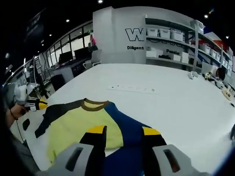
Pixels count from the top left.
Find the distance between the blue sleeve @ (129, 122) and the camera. approximately 21.9 centimeters
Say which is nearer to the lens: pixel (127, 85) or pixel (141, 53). pixel (127, 85)
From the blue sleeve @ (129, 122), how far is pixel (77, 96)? approximately 32.9 centimeters
